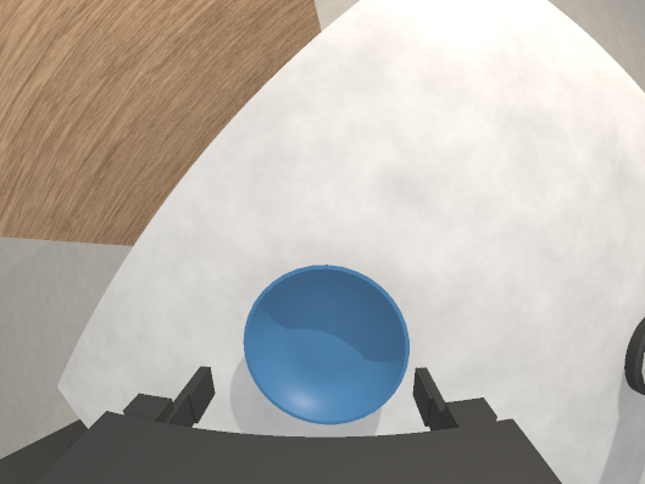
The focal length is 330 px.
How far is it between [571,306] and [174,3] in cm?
66.2

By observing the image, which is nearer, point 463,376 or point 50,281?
point 463,376

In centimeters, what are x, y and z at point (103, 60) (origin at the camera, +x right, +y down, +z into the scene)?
(-34.1, -28.0, 38.3)

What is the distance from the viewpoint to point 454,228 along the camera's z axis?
0.832 feet

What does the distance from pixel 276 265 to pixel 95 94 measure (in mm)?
446

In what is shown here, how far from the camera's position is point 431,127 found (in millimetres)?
260

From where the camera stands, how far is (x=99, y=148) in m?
0.505

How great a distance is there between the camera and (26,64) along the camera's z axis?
274mm

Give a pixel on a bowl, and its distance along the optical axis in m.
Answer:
(326, 344), 0.259 m

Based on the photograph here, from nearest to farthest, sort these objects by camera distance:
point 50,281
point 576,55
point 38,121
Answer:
point 576,55, point 38,121, point 50,281

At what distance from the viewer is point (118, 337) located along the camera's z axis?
0.958 feet

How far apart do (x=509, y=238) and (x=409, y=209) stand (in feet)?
0.293

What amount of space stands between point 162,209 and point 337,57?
215mm

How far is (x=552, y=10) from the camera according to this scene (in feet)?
0.809

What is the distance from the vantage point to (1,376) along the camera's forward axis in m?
1.501

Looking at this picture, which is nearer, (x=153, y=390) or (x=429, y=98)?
(x=429, y=98)

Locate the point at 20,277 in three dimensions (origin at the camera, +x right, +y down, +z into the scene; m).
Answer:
(-1.901, 0.204, 1.474)

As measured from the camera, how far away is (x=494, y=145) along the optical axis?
25.2cm
